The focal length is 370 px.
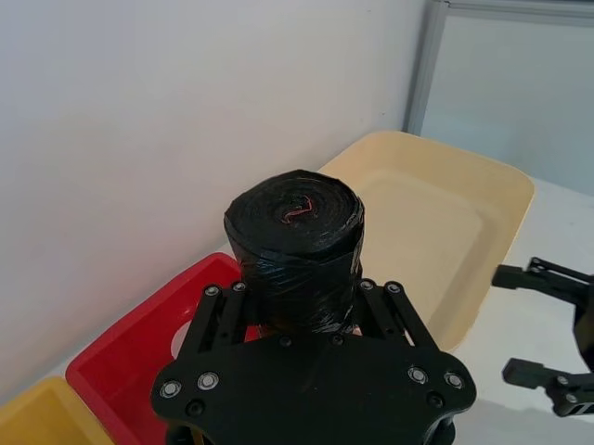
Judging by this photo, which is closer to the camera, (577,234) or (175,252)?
(175,252)

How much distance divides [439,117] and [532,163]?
0.20 meters

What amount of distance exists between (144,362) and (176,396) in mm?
312

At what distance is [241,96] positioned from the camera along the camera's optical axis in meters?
0.44

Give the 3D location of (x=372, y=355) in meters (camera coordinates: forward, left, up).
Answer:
(0.108, -0.022, -0.038)

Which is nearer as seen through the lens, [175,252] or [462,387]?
[462,387]

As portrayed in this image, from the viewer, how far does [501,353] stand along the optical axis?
1.253 feet

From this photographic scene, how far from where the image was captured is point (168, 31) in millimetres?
342

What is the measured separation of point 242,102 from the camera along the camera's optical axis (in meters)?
0.45

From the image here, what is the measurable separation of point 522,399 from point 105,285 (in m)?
0.44

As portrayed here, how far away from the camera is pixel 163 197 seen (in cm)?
41.5

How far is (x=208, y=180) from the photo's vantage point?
0.46 metres

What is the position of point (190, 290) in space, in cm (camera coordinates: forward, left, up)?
(38.0, 11.1, -6.6)

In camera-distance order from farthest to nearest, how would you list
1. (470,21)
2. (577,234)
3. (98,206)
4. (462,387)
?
1. (470,21)
2. (577,234)
3. (98,206)
4. (462,387)

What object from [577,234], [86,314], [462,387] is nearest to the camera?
[462,387]

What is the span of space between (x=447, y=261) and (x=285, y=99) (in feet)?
1.01

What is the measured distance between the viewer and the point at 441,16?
0.66 m

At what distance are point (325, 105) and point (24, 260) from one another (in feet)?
1.45

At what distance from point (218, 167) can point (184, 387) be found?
386mm

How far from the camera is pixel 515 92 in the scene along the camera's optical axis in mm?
641

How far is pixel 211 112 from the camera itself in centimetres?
41.8

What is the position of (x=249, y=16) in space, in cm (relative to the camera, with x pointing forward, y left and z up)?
(40.2, 5.3, 23.3)

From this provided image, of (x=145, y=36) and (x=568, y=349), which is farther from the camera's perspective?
(x=568, y=349)
